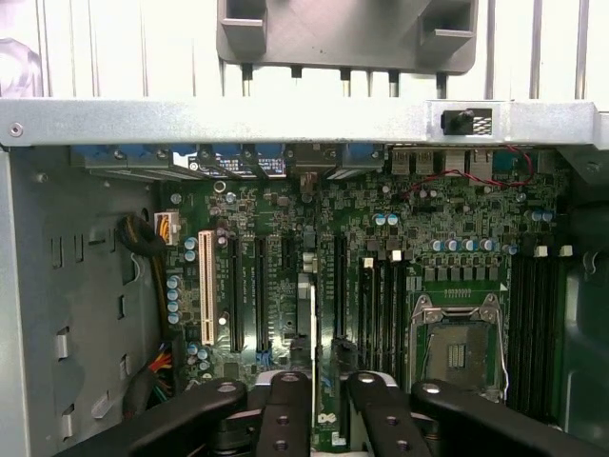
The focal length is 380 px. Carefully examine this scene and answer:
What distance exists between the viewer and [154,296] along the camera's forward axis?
0.288 m

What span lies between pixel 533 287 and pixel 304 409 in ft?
0.921

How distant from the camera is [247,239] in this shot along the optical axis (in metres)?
0.291

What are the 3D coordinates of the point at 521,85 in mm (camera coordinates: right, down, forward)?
(183, -124, 310)

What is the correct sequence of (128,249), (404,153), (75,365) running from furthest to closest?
(404,153), (128,249), (75,365)

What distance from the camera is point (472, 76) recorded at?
309 mm

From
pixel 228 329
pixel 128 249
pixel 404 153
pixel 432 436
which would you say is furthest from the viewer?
pixel 228 329

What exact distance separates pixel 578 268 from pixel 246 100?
29.8 centimetres

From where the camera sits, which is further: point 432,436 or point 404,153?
point 404,153

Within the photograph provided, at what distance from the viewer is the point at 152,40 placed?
0.981 feet

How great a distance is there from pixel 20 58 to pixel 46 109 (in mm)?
229

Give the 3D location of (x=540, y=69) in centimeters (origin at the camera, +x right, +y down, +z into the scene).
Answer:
(19.9, -13.7, 31.0)

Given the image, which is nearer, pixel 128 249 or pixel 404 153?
pixel 128 249

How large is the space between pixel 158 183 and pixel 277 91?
11.9cm

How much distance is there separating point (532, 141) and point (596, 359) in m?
0.232

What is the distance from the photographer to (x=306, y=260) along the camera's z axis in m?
0.231

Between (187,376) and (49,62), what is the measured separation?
277 mm

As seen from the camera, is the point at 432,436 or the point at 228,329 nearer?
the point at 432,436

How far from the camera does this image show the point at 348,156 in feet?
0.590

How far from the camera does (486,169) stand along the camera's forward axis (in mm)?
265

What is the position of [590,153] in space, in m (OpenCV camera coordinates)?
(0.171, -0.047, 0.221)

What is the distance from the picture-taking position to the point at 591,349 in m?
0.285

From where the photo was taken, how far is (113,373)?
0.732 ft
